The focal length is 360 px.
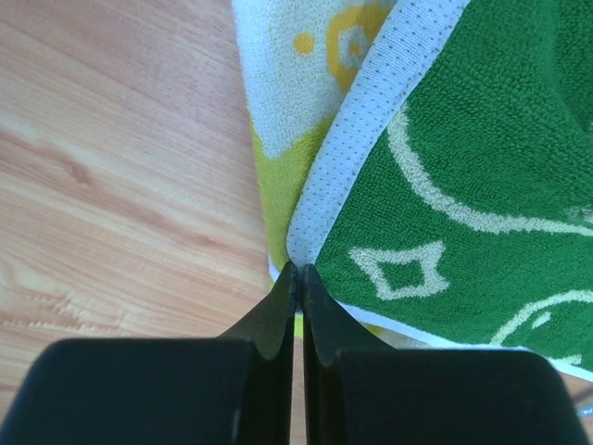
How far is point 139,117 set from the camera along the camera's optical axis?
128mm

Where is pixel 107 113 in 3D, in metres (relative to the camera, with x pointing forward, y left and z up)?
(0.127, 0.069, 0.040)

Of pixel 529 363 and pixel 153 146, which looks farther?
pixel 153 146

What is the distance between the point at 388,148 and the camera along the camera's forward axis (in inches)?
4.97

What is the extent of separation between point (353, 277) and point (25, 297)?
6.41 inches

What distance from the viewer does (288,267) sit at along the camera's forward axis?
0.465 feet

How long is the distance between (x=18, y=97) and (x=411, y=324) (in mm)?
186

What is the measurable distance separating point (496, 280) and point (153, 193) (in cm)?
15.6

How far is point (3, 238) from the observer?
0.518 ft

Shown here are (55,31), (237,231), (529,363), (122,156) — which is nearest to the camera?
(529,363)

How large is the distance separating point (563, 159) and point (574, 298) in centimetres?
8.8

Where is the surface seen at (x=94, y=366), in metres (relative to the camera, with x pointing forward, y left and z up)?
(0.032, 0.019, -0.013)

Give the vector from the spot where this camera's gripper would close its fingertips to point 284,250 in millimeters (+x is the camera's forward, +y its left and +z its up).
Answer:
(2, 6, 10)

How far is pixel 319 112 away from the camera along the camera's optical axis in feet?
0.40

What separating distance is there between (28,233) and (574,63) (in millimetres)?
218

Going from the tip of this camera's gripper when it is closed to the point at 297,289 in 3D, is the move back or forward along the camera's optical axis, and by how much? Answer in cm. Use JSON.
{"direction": "back", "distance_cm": 2.6}

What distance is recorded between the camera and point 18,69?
0.12 metres

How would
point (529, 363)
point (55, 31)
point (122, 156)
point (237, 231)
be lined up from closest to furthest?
point (529, 363)
point (55, 31)
point (122, 156)
point (237, 231)

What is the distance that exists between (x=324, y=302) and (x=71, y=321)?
0.516ft

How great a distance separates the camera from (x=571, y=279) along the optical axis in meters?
0.17

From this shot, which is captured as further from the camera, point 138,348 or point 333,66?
point 333,66

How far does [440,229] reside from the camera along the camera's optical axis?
0.15 m

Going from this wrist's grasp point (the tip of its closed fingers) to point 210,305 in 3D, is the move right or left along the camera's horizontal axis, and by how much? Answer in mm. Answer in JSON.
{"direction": "left", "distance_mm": 46}

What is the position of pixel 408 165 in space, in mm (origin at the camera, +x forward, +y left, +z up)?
(130, -38, 22)

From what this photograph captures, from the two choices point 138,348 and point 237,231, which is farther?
point 237,231

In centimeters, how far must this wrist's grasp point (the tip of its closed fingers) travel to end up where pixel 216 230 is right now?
4.1

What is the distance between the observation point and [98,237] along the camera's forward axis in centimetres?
15.8
